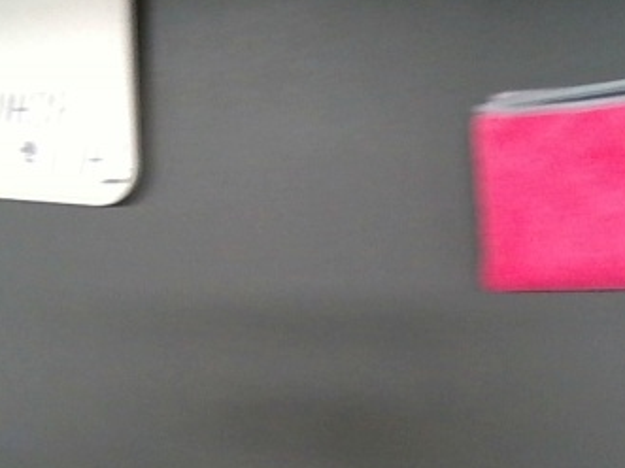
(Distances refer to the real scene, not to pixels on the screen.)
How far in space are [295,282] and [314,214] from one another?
52 millimetres

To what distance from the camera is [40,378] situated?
0.628 metres

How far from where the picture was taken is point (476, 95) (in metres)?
0.468

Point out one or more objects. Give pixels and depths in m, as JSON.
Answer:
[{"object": "folded pink cloth", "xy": [588, 191], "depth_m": 0.432}]

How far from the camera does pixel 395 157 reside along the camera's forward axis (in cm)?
49.1

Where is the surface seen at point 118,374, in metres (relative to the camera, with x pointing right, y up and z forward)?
(-0.160, -0.116, 0.597)

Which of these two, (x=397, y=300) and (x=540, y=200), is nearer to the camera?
(x=540, y=200)

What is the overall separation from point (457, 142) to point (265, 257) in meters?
0.160

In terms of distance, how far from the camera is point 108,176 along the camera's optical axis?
22.46 inches

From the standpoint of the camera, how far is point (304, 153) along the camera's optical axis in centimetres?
51.4

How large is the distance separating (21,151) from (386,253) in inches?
12.26

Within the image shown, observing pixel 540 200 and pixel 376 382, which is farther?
pixel 376 382

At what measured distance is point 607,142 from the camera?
427 millimetres

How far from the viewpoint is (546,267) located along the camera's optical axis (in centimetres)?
44.6

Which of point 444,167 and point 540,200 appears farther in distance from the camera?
point 444,167

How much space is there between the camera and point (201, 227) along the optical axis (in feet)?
1.807

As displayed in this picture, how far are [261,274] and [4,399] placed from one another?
0.945 feet

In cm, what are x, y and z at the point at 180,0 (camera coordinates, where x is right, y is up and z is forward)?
(-9.3, 16.3, 53.6)
